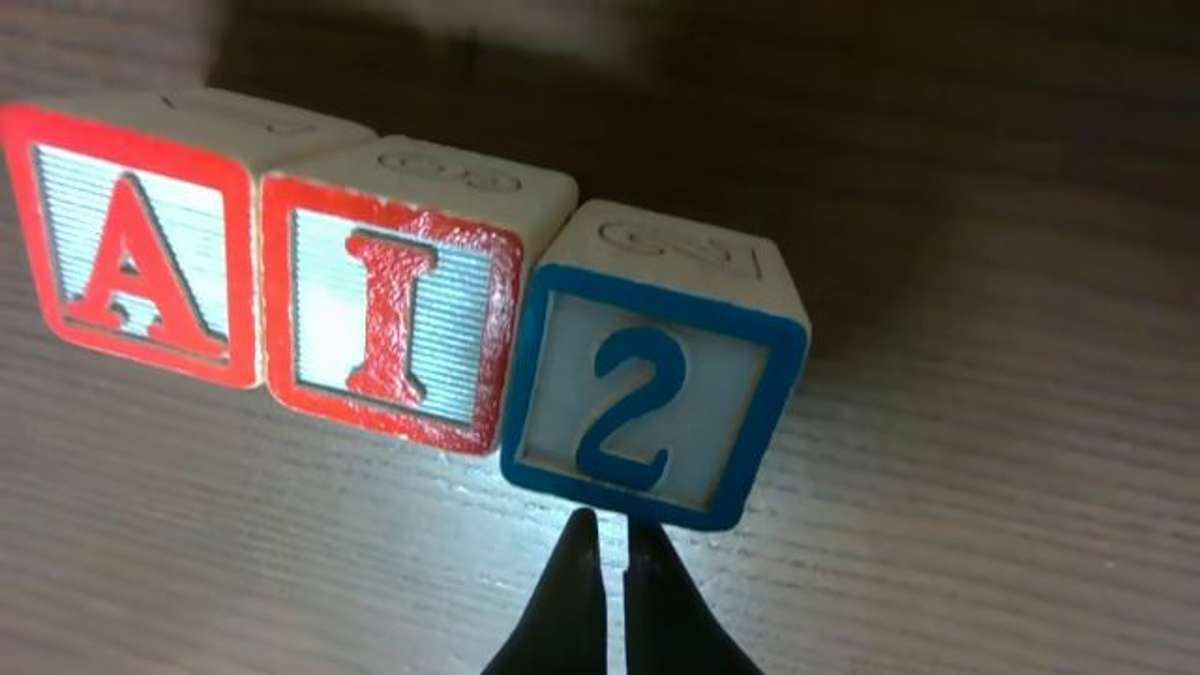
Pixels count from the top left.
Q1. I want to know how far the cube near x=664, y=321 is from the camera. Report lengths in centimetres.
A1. 6.4 centimetres

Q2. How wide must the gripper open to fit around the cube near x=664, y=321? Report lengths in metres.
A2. 0.029 metres

